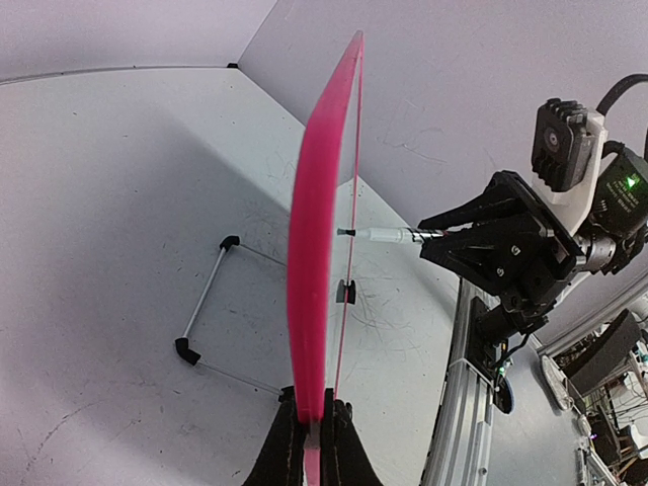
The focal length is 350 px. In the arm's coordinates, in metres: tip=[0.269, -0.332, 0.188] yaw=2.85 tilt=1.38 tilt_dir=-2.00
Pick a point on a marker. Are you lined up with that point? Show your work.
Marker: at (386, 235)
Spot straight below the gripper: (169, 478)
Offset right in the picture ≈ 0.052 m
Offset up in the picture ≈ 0.120 m
Picture right, in the arm's axes = (cos(yaw), sin(yaw)) = (cos(2.85), sin(2.85)) = (-0.958, 0.287)
Picture up, in the arm's axes = (-sin(yaw), cos(yaw)) = (-0.287, -0.958)
Move = offset right × picture right + offset up × picture up = 0.052 × (-0.958, 0.287) + 0.120 × (-0.287, -0.958) = (-0.084, -0.100) m
Target = tip + move = (0.269, -0.332) + (-0.084, -0.100) = (0.185, -0.432) m
Distance to move = √((-0.084)² + (-0.100)²) = 0.131 m
Lined up (within 0.02 m)? 0.131 ≥ 0.02, so no
